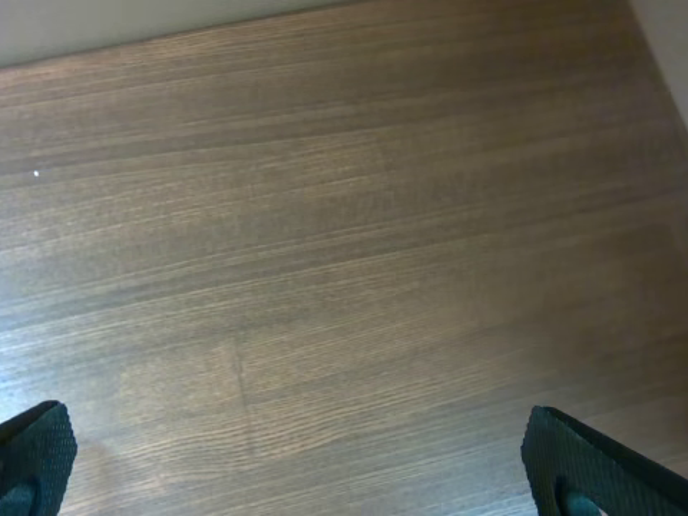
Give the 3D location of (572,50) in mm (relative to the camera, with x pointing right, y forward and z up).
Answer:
(233, 496, 212)

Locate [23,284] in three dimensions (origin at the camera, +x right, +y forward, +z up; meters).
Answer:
(-0.261, 0.354, -0.022)

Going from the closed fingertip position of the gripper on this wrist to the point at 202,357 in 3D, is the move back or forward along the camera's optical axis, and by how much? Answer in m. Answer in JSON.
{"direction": "forward", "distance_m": 0.274}

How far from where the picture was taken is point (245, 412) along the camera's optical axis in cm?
36.6

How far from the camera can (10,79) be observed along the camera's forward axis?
0.385 metres

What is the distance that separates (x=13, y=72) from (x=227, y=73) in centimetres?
19.1

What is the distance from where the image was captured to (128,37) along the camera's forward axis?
16.07 inches

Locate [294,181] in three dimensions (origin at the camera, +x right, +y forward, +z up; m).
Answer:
(-0.045, 0.414, 0.068)

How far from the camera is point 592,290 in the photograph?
0.443m

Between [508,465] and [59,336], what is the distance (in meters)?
0.380

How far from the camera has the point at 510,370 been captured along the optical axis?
0.413 meters

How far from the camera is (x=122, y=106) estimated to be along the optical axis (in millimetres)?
399

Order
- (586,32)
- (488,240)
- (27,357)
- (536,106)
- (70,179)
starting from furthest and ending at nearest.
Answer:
(586,32) > (536,106) > (488,240) > (70,179) > (27,357)

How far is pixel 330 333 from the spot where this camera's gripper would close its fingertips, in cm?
29.8

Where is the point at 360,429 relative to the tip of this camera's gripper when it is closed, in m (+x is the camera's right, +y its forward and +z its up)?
(0.022, 0.285, -0.104)

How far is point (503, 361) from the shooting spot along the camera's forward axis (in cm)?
41.3

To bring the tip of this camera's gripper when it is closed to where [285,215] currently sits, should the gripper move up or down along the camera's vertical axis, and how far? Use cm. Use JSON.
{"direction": "up", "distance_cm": 7.2}

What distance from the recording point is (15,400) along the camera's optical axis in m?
0.336

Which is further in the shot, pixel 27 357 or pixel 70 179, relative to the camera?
pixel 70 179

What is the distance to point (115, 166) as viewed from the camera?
1.270ft

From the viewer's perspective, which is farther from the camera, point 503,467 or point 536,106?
point 536,106

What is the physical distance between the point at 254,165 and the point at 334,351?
0.177 meters

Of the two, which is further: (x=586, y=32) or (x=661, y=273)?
(x=586, y=32)

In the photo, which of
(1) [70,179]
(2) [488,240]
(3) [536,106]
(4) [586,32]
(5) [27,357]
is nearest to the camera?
(5) [27,357]

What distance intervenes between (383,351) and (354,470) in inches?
3.82

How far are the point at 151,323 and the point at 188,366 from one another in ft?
0.153

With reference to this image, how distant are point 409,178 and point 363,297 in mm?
119
